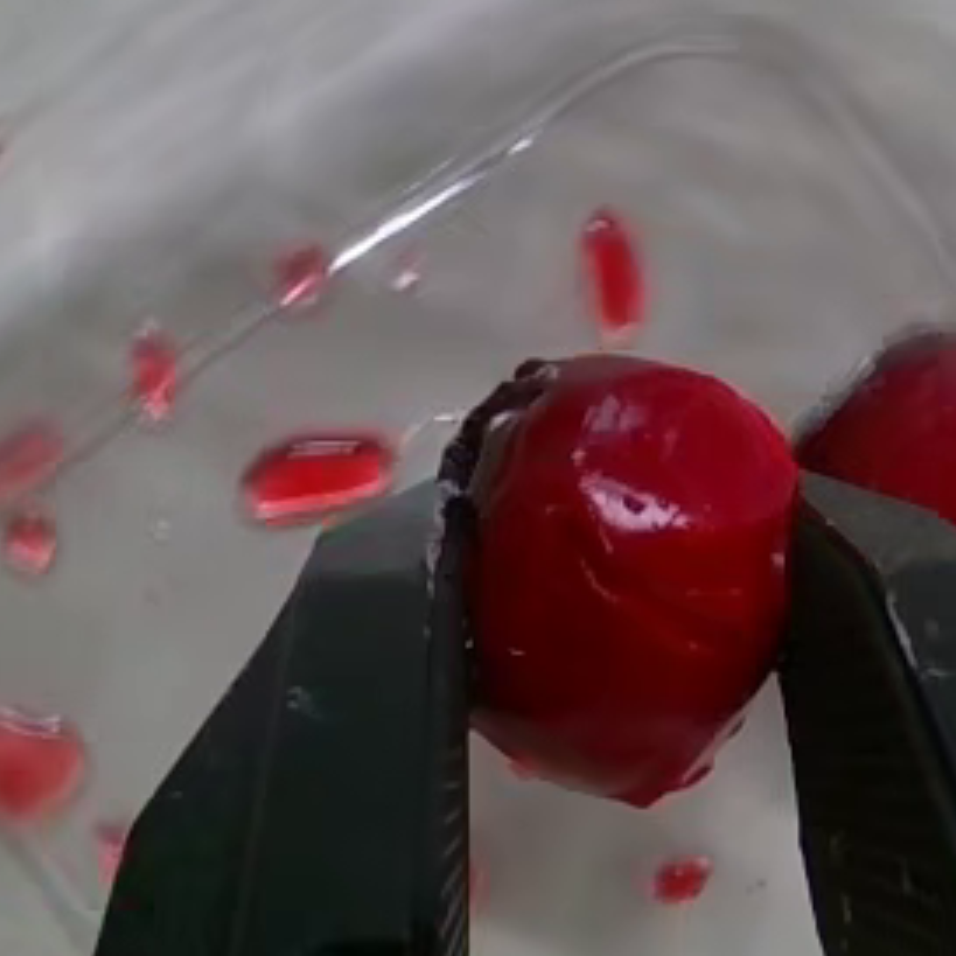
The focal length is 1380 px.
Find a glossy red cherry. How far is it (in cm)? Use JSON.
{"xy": [635, 485], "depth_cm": 8.5}
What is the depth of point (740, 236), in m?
0.127
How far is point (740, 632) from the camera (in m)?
0.086
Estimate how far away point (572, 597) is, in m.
0.085
